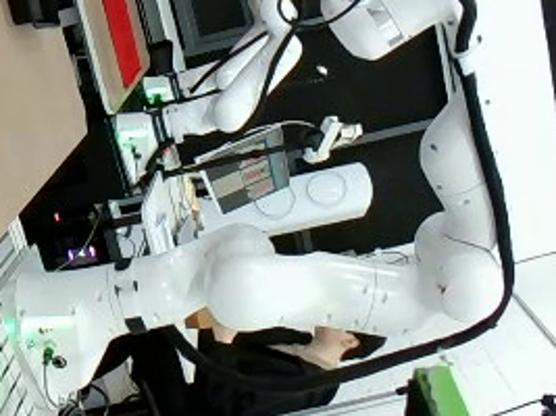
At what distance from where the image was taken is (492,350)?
4.45 meters

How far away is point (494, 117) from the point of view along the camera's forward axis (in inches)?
197.70

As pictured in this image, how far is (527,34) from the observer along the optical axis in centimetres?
484.8

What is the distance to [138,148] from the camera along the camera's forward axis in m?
2.22

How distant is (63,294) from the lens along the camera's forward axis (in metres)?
1.06

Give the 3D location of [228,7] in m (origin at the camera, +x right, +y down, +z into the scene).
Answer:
(-0.320, -1.334, 4.890)

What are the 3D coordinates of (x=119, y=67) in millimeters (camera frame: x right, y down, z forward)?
(-486, -435, 2269)

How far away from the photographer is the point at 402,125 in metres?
5.27

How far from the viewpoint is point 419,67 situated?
16.869 ft

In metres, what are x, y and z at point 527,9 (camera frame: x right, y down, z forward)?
(1.703, -1.315, 4.787)

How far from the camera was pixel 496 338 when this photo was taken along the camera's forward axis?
4.56 metres

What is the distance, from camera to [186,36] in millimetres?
4862
